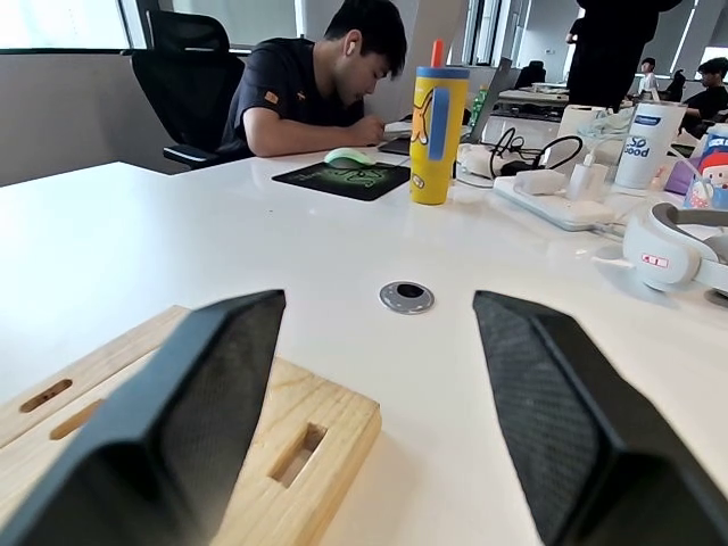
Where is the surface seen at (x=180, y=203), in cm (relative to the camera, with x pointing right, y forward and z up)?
(-31.7, 57.4, 14.2)

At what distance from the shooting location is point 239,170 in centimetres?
76.7

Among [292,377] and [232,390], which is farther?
[292,377]

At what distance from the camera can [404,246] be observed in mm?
471

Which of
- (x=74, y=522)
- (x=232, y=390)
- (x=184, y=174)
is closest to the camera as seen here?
(x=74, y=522)

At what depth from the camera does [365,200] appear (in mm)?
629

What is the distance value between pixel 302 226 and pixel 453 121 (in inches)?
11.41

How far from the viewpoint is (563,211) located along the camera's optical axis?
1.789 ft

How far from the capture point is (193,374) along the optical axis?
0.203 feet

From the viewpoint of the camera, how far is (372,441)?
21.2 cm

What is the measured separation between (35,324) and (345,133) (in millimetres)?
861

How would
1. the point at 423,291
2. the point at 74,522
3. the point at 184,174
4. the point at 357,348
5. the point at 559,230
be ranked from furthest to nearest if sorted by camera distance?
1. the point at 184,174
2. the point at 559,230
3. the point at 423,291
4. the point at 357,348
5. the point at 74,522

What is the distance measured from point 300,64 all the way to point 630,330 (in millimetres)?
1068

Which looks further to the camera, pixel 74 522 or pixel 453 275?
pixel 453 275

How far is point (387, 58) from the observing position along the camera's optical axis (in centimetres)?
101.1

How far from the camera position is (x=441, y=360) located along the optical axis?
28.4 centimetres

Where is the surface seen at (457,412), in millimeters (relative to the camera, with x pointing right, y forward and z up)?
(60, 239, -86)

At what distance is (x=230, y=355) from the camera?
0.239 ft

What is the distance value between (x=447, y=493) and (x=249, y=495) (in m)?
0.10

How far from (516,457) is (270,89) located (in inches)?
40.56

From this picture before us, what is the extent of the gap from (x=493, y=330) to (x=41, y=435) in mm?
251

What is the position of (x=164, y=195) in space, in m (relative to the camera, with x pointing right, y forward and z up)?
(-0.361, 0.605, 0.163)
